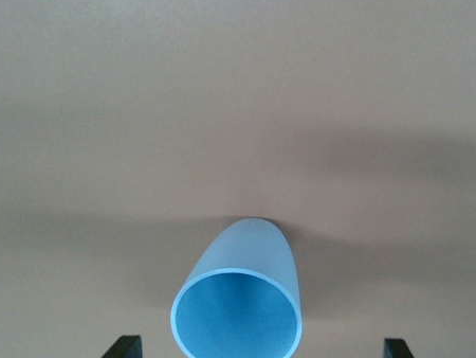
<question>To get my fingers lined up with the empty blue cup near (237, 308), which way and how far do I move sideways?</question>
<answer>1.2 inches to the left</answer>
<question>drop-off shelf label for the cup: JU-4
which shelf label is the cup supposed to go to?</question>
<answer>it should go to the shelf labelled JU-4.</answer>
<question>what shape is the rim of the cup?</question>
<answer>round, like a circle</answer>
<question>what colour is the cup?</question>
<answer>the cup is light blue.</answer>
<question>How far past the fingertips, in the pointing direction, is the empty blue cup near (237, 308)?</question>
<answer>5.6 inches</answer>
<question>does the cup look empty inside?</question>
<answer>yes, it looks empty</answer>
